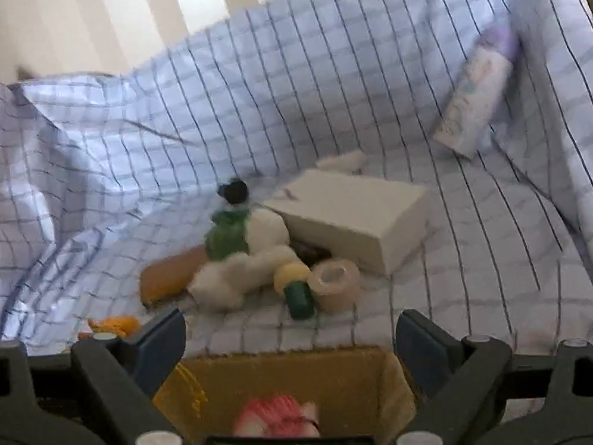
Question: In a horizontally flipped copy of this image, which side of the tape roll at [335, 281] would the dark grid be on, right or left?
Answer: left

Question: If the image were flipped so that up becomes down, which side of the tape roll would the dark grid be on, left or right?
Answer: right

